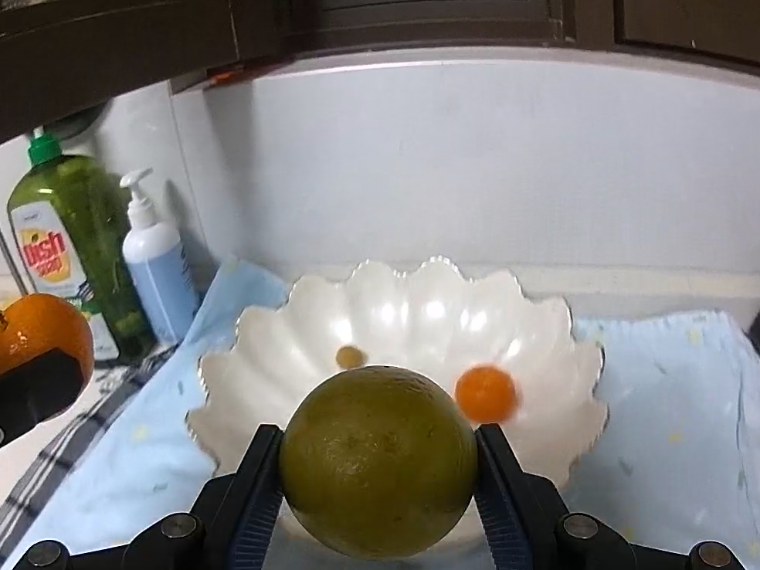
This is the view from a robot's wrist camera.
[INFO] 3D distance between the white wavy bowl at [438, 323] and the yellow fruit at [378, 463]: 334 millimetres
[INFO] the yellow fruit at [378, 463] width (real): 44 millimetres
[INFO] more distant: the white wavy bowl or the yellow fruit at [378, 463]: the white wavy bowl
